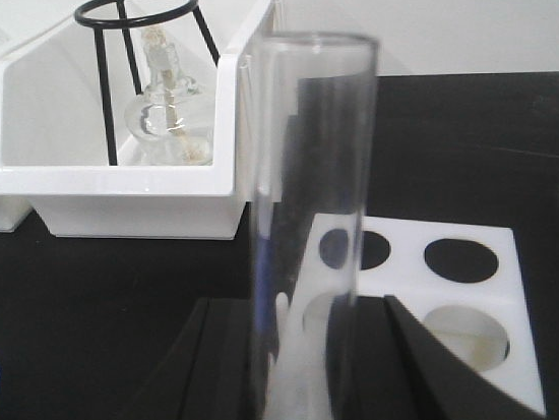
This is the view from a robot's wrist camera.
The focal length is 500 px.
<question>In this photo, does the white rack near (406, 237) lie less than 700 mm from the point the shot was taken from? True or false?</question>
<answer>True.</answer>
<question>distance camera the surface at (75, 104)</question>
<answer>The estimated depth of the surface at (75, 104) from the camera is 373 mm.</answer>
<question>Can you tell if the surface at (464, 254) is more than 180 mm away from the camera? True or false?</question>
<answer>True.</answer>
